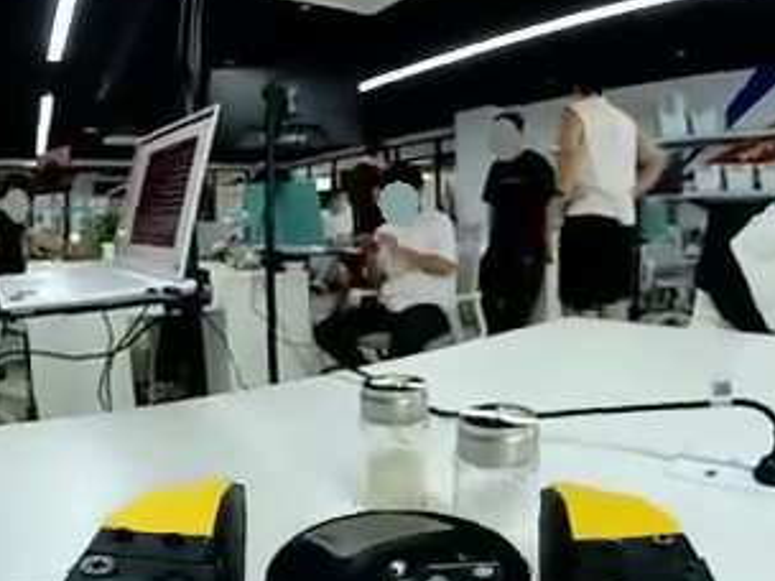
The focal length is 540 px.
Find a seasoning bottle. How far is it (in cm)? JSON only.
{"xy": [393, 419], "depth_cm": 32.4}
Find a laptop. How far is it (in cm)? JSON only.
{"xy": [156, 245], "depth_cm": 73.3}
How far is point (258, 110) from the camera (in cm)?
196.9
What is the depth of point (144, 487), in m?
0.344
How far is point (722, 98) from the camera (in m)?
4.213
